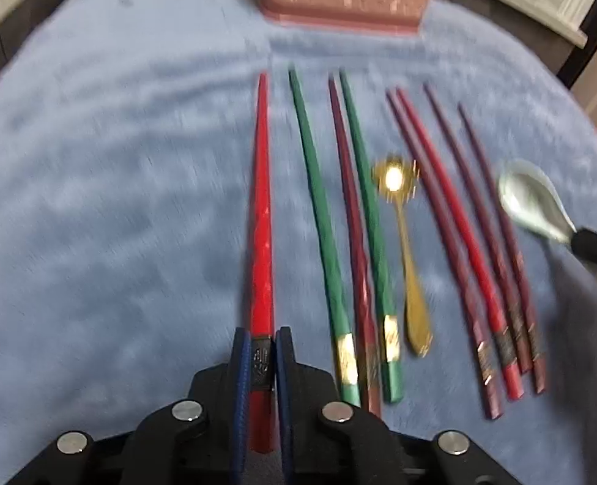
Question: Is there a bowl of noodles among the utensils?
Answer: No, there isn't.

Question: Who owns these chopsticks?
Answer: The photo can't tell.

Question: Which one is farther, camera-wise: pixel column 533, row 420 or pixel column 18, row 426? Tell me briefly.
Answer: Probably pixel column 533, row 420.

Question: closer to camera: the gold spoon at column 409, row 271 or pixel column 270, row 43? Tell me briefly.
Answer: The gold spoon at column 409, row 271 is closer.

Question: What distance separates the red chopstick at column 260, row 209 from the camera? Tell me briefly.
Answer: Looks like 0.184 m.

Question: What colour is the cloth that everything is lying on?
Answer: The cloth is blue.

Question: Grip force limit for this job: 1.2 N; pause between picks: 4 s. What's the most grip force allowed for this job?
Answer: 1.2 N

